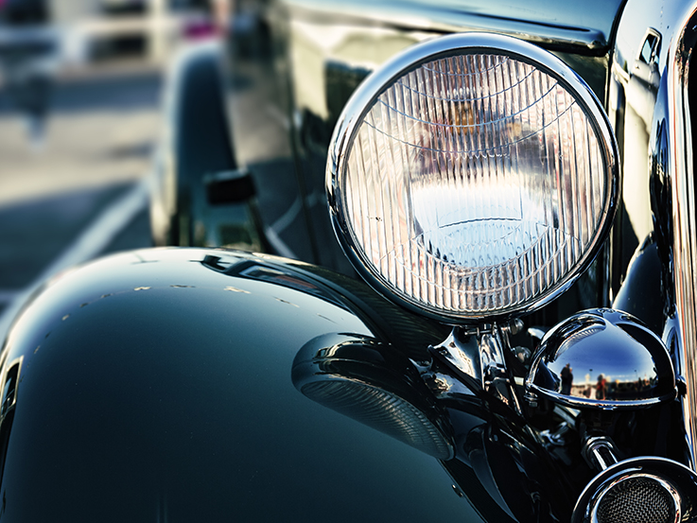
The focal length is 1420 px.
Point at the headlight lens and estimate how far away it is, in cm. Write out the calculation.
Location: (474, 176)
Edge pixels: (338, 227), (607, 125)
Apparent span = sqrt((607 - 338)**2 + (227 - 125)**2) = 288 px
Real span ~ 24.1 cm
Distance = focal length * real span / apparent span = 1420 * 24.1 / 288 = 118.8 cm
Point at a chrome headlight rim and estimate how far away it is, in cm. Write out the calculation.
Location: (408, 67)
Edge pixels: (328, 189), (612, 130)
Apparent span = sqrt((612 - 328)**2 + (189 - 130)**2) = 290 px
Real span ~ 23.9 cm
Distance = focal length * real span / apparent span = 1420 * 23.9 / 290 = 117.0 cm
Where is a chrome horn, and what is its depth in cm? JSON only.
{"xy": [643, 522], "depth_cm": 113.7}
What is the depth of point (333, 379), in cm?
120.3
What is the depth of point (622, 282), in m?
1.30
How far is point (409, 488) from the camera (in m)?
1.13
